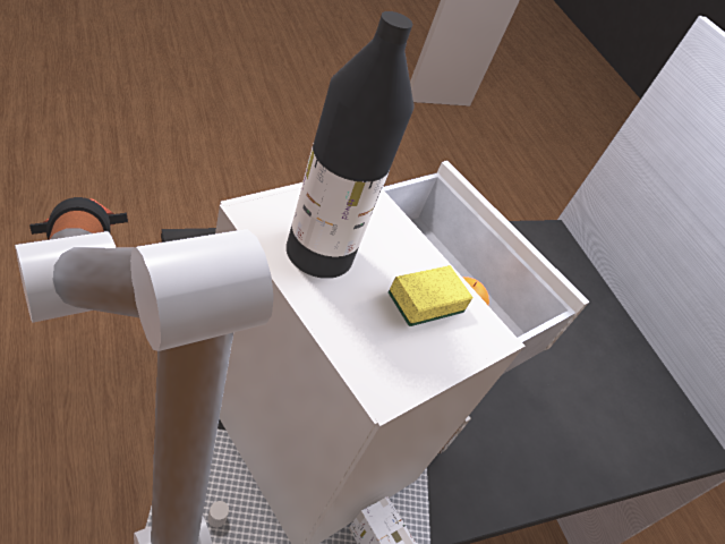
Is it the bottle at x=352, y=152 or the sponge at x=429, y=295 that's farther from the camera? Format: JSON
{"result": "sponge"}
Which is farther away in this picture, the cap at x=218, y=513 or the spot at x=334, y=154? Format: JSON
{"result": "cap at x=218, y=513"}
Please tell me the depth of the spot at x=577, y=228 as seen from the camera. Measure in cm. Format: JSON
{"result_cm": 165.0}
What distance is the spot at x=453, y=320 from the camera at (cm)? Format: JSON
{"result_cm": 75.6}
